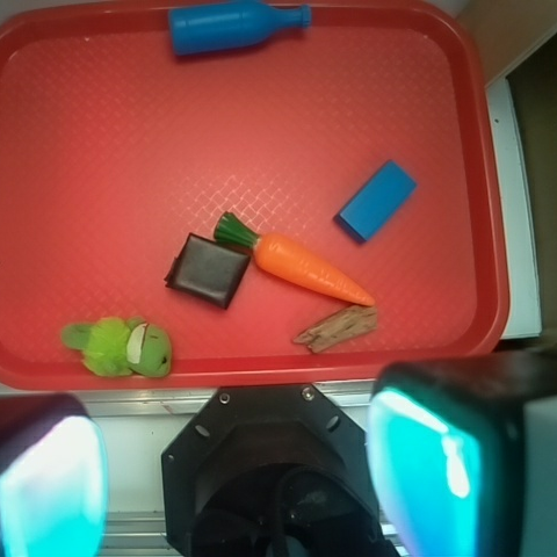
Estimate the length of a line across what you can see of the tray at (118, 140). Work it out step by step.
Physical span ≈ 25.6 cm
Edges: (229, 53), (236, 384)
Span in pixels = √((236 - 229)² + (384 - 53)²) = 331 px
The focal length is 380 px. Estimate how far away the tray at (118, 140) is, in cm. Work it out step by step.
Depth = focal length · physical span / span in pixels = 380 · 25.6 / 331 = 29.4 cm
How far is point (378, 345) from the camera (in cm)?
28.5
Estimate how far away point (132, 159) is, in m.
0.292
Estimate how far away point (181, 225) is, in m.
0.289
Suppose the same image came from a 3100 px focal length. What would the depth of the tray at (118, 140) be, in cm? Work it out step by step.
Depth = focal length · physical span / span in pixels = 3100 · 25.6 / 331 = 239.8 cm
